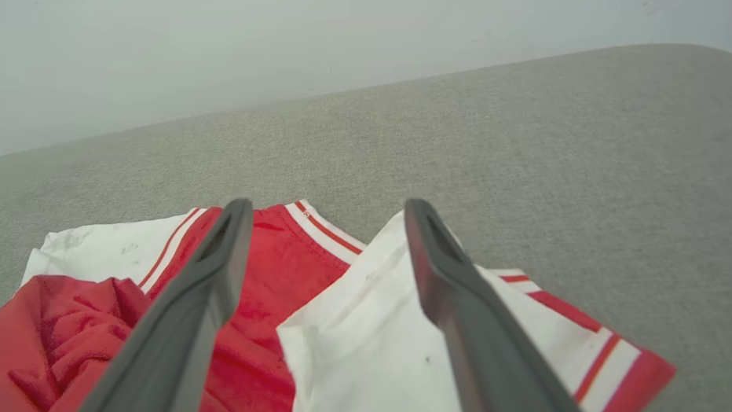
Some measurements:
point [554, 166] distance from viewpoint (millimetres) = 275
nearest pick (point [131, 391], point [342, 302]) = point [131, 391]
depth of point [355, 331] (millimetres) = 193
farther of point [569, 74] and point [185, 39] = point [185, 39]
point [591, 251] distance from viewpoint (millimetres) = 222
